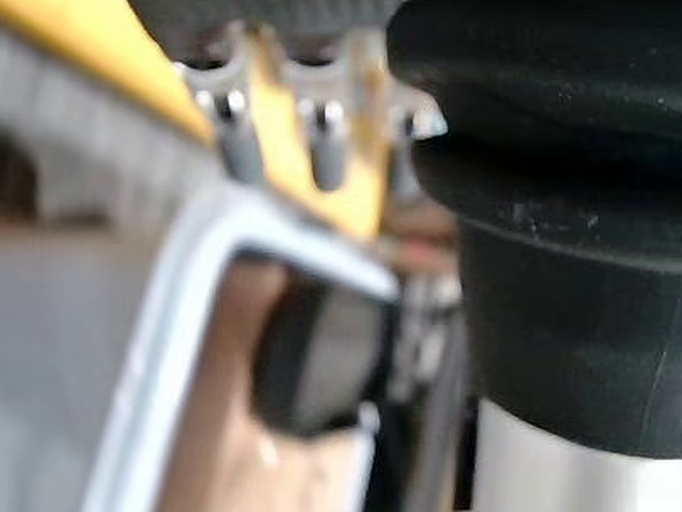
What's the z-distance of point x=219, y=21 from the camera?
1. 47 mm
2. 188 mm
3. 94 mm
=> 3
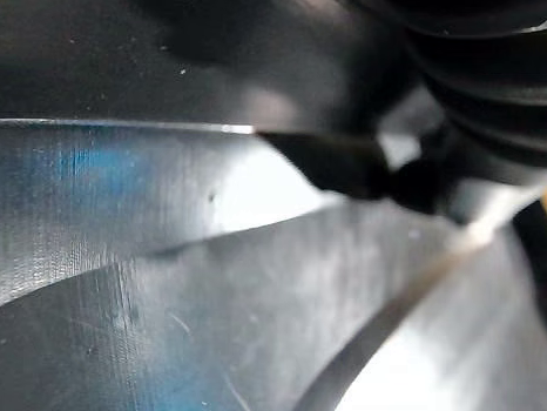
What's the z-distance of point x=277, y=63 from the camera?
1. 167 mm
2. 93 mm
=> 2
